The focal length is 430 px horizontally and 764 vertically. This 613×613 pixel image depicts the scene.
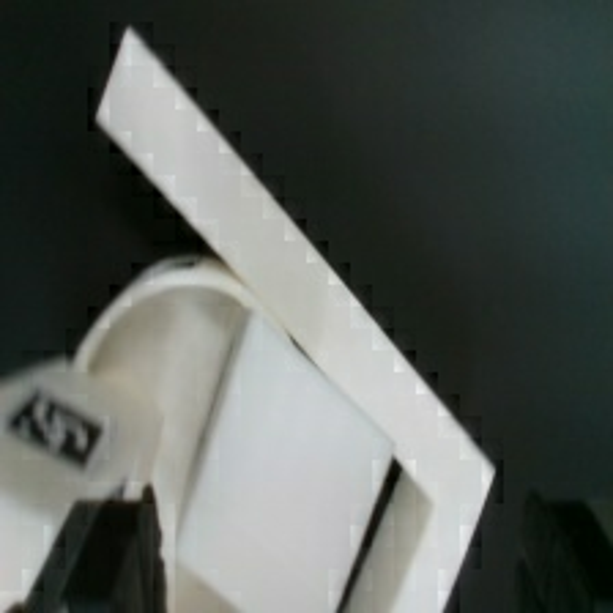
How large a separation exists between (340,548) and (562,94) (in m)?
0.180

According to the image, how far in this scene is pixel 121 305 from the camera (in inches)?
5.97

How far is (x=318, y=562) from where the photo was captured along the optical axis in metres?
0.094

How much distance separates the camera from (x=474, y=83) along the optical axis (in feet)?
0.647

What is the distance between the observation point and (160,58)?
17.3cm

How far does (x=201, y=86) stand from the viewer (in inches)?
6.95

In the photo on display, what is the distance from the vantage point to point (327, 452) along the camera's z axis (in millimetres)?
92

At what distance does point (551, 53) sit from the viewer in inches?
7.97

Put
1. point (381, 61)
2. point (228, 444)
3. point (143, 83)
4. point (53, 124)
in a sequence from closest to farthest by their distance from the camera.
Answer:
1. point (228, 444)
2. point (143, 83)
3. point (53, 124)
4. point (381, 61)

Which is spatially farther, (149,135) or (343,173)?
(343,173)

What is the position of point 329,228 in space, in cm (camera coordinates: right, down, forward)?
(0.8, -1.8, 19.2)

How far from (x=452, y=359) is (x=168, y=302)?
0.430 feet

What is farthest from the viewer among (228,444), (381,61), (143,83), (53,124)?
(381,61)

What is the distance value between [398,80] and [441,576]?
0.122m

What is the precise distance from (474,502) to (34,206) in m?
0.191

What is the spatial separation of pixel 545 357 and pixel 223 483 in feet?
0.612

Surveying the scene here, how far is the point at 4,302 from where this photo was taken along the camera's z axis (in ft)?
0.562

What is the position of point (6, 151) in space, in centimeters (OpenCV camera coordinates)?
(-11.7, -3.2, 16.7)

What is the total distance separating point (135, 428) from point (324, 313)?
0.227 feet

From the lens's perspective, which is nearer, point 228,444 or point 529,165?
point 228,444

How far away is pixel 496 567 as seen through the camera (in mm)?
224

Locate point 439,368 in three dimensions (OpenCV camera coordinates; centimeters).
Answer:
(6.2, 1.8, 20.8)
